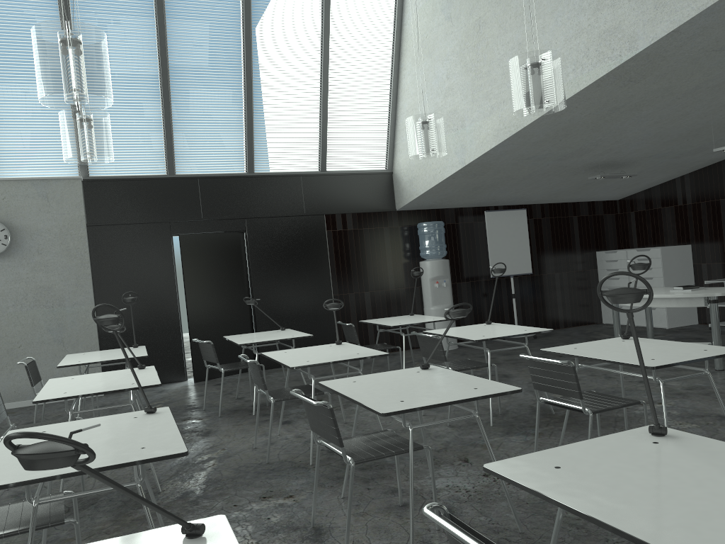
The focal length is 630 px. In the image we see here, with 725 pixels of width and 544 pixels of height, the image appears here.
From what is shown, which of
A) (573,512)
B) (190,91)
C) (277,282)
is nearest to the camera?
(573,512)

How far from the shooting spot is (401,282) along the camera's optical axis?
349 inches

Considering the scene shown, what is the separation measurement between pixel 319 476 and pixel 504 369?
3.50 metres

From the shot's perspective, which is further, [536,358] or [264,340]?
[264,340]

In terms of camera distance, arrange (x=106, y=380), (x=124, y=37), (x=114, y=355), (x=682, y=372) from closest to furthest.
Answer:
(x=106, y=380), (x=114, y=355), (x=682, y=372), (x=124, y=37)

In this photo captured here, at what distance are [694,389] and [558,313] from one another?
15.2ft

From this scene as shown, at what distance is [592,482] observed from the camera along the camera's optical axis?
167 cm

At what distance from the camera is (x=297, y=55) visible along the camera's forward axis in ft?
26.1

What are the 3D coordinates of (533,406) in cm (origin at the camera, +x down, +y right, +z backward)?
(110, 140, -515)

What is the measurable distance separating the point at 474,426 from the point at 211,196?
4.73 metres

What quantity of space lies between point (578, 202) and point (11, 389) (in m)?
8.33

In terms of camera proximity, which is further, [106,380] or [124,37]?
[124,37]

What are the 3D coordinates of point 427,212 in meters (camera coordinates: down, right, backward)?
(-0.85, 0.94, -9.06)

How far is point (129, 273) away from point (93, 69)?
4.70 m

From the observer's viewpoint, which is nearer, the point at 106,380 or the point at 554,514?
the point at 554,514

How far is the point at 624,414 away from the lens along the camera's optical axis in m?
4.13

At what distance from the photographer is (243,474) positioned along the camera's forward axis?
4032 mm

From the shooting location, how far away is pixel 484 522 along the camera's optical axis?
303cm

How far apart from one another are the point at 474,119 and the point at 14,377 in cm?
579

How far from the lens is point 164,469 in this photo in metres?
4.27

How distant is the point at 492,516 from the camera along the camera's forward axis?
309 centimetres

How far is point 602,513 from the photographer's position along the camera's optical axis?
58.2 inches

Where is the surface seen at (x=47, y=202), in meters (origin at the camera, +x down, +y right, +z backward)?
(-0.79, -3.55, -7.08)
